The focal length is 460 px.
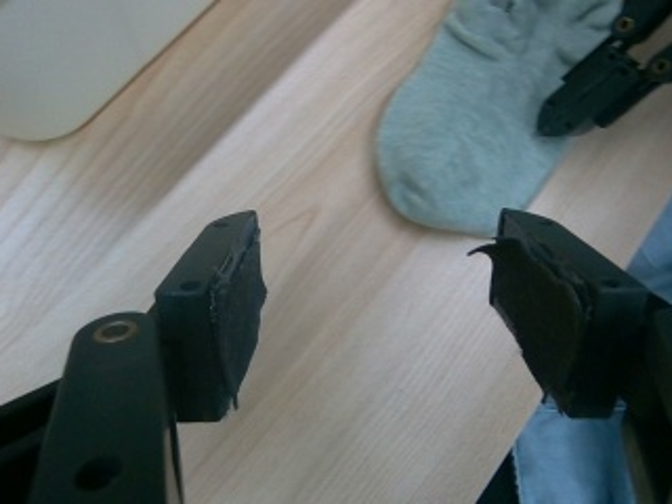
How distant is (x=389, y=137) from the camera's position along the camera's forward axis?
7.92 inches

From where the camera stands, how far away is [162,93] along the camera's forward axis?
19.0 centimetres

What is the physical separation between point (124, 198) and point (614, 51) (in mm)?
201

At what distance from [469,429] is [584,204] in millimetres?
117

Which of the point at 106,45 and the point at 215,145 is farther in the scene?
the point at 215,145

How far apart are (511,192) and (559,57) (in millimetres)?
76

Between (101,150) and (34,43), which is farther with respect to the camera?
(101,150)

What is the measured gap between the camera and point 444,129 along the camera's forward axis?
8.07 inches

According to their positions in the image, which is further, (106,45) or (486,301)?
(486,301)

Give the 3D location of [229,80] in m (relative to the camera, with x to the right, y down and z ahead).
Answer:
(-0.045, -0.073, 0.195)

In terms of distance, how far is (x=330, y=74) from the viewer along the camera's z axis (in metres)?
0.202

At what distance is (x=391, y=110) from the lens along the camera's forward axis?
20.3 centimetres

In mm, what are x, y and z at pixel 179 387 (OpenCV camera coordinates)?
(-27, 24, 80)

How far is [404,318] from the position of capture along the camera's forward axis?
0.625 ft

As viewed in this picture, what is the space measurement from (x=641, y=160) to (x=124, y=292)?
243 mm

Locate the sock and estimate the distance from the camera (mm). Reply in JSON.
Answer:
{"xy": [473, 135], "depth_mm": 207}

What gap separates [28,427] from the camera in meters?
0.068

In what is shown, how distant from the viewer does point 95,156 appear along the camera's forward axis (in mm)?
183
